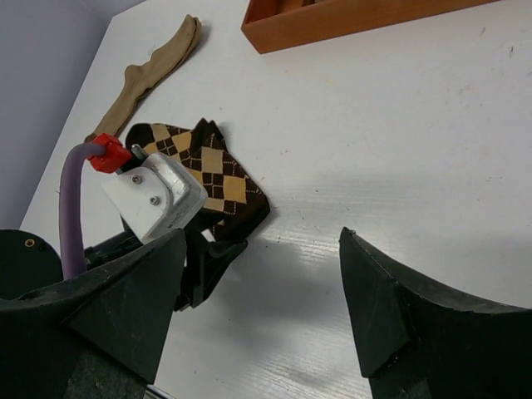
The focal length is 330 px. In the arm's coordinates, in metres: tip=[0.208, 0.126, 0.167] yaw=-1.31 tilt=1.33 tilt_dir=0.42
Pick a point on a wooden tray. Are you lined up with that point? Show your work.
Wooden tray: at (276, 25)
Where the gripper would land if lowered vertically: (371, 285)
Error right in the picture ≈ -0.069 m
Error up in the picture ≈ 0.315 m
Picture right, in the arm's axes = (cos(yaw), sin(yaw)) = (cos(-1.31), sin(-1.31)) = (0.258, -0.966)
Picture up, in the arm's axes = (-sin(yaw), cos(yaw)) = (0.966, 0.258)
Move = error right × picture right + error up × picture up = -0.069 × (0.258, -0.966) + 0.315 × (0.966, 0.258) = (0.286, 0.148) m
New position = tip + move = (0.208, 0.126) + (0.286, 0.148) = (0.494, 0.274) m
Distance to move = √(0.286² + 0.148²) = 0.322 m
Lined up (within 0.02 m)? 0.322 ≥ 0.02, so no
